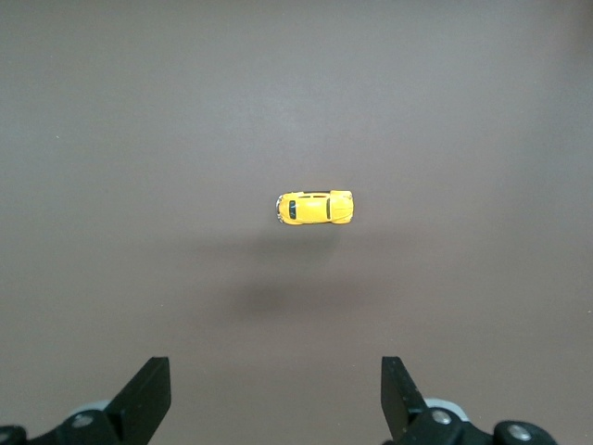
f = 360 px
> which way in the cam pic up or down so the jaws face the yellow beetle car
Up
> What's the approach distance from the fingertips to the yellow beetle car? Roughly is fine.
34 cm
